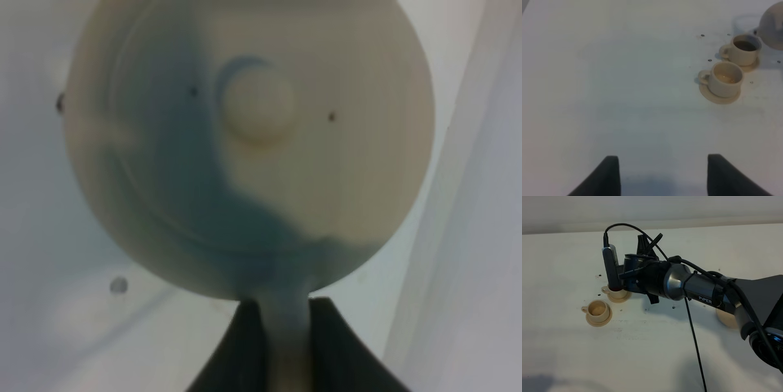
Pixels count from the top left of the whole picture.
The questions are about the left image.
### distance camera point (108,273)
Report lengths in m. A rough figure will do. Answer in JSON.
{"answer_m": 0.19}

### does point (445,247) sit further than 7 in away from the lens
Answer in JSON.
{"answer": true}

